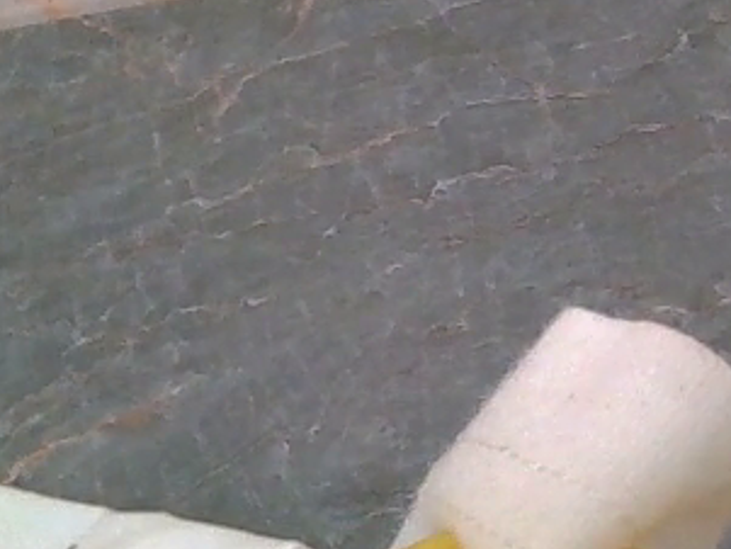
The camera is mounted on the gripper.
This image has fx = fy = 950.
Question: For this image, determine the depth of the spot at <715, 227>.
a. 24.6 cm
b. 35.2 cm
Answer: b.

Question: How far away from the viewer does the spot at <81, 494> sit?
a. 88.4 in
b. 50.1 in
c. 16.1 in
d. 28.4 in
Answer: c.

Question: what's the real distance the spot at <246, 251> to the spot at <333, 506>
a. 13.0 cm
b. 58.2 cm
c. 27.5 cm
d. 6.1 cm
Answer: a.

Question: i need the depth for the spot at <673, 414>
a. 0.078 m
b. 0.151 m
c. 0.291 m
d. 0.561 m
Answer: a.

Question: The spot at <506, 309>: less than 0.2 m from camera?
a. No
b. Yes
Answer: a.

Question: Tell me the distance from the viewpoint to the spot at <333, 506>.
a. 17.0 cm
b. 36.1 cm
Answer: b.

